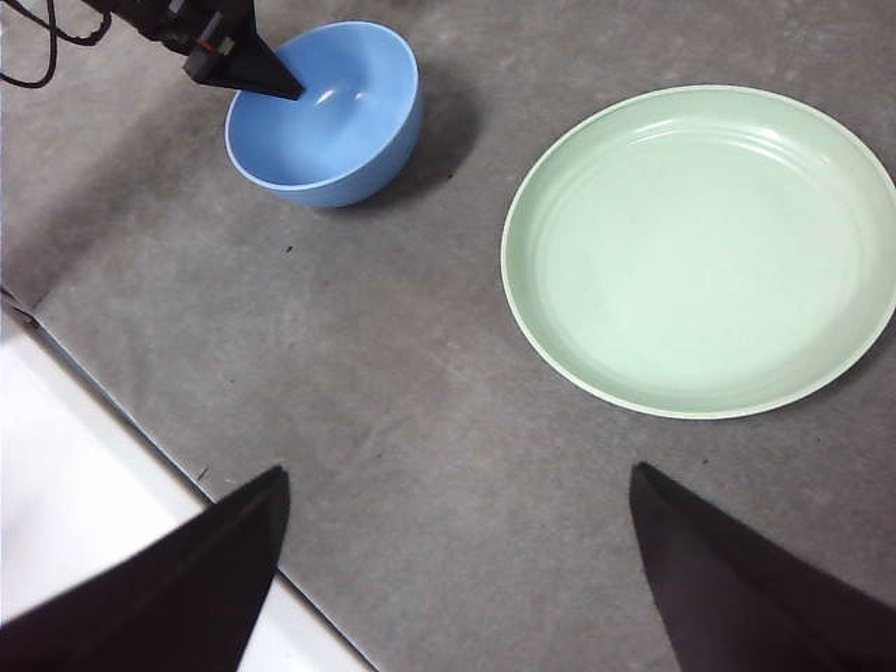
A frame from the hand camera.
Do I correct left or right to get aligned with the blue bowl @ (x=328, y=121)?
left

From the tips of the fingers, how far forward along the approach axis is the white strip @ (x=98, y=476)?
~24.0 cm

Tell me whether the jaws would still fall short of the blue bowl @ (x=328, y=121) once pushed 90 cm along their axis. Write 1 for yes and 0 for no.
0

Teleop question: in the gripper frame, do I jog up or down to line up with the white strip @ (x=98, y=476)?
down

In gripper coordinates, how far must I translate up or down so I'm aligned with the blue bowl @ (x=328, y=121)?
5.0 cm up

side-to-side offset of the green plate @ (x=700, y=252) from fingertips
13.4 cm to the right

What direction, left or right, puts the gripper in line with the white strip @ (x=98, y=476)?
left

